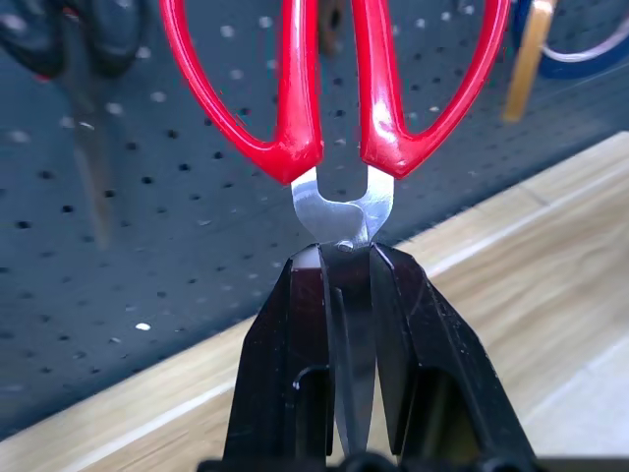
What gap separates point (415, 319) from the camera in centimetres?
6.9

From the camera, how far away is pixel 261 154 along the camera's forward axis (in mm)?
93

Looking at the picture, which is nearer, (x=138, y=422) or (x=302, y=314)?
(x=302, y=314)

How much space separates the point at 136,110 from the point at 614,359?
14.85 inches

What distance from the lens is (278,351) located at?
0.067 metres

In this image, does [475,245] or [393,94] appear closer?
[393,94]

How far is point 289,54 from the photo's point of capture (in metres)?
0.089

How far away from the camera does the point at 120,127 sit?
8.33 inches

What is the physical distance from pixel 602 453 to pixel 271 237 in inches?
10.63

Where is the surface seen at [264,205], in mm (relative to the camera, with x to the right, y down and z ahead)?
(-36, -25, 290)

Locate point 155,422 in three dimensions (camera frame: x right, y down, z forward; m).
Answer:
(-0.120, 0.140, 0.292)

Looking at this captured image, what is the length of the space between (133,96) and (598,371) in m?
0.368

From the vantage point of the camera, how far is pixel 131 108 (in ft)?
0.684

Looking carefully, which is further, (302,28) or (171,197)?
(171,197)

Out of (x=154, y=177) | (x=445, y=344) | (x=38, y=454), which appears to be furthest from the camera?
(x=38, y=454)

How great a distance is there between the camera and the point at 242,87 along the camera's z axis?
234mm

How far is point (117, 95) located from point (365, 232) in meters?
0.171

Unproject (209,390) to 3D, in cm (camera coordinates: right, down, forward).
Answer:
(-8.2, 12.2, 30.6)

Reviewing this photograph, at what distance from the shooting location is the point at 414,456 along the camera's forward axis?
6.8 centimetres

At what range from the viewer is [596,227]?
1.304ft

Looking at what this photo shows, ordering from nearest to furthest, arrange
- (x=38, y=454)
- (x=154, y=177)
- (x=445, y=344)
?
(x=445, y=344) < (x=154, y=177) < (x=38, y=454)

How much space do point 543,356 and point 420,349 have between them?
0.978ft

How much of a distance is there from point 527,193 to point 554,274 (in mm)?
124
